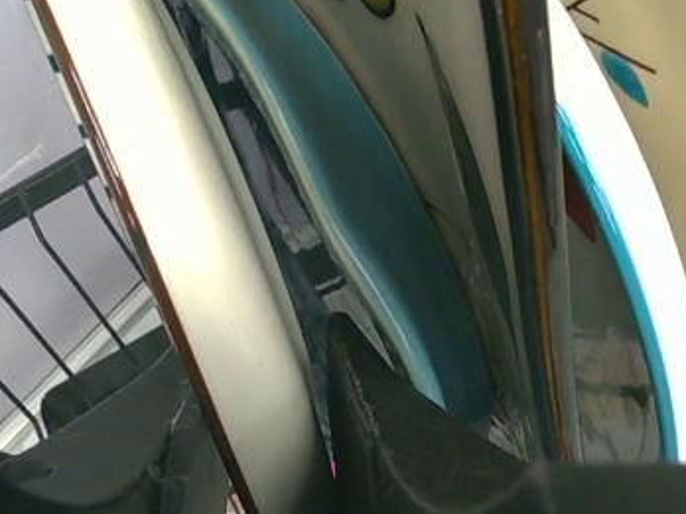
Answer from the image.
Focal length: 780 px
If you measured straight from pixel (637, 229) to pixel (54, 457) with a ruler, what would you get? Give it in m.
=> About 0.084 m
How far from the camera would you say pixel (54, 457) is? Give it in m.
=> About 0.075 m
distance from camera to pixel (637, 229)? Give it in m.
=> About 0.113 m
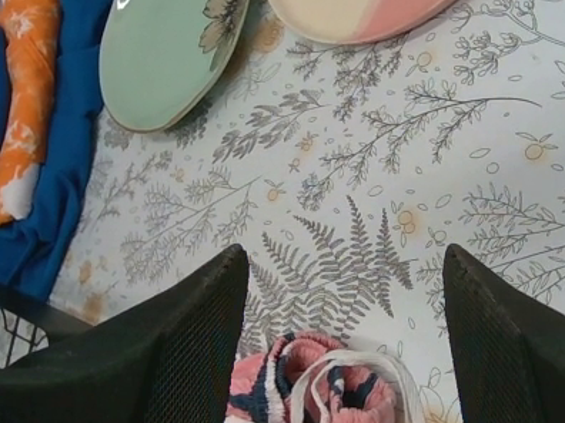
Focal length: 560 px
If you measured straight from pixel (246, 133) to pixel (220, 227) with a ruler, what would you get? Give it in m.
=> About 0.071 m
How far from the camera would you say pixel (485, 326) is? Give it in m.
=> About 0.099 m
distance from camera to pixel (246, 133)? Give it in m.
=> About 0.412 m
